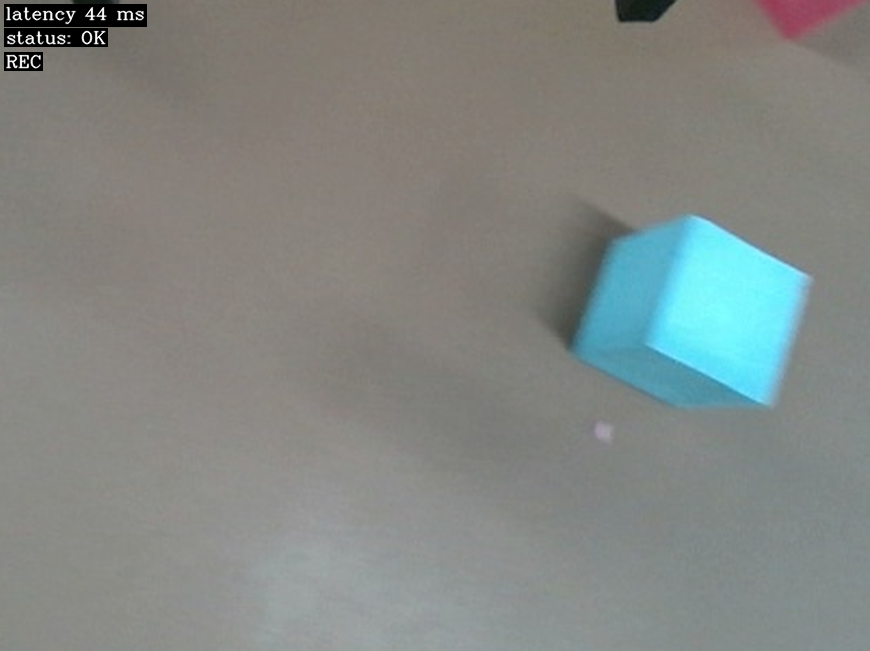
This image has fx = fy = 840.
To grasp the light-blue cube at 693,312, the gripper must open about 8.6 centimetres.
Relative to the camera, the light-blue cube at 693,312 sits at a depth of 33.7 centimetres.
